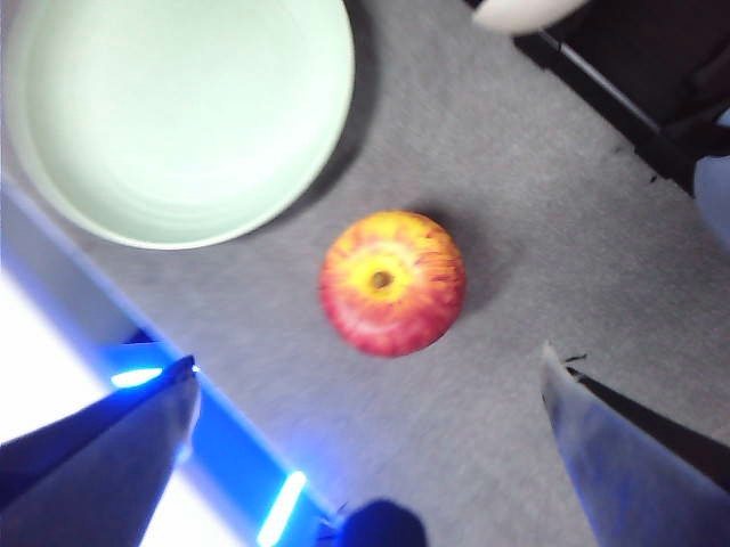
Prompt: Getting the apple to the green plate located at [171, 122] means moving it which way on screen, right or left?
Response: left

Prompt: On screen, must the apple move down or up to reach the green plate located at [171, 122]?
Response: up

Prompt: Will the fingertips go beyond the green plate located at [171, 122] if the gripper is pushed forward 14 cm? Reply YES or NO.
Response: NO

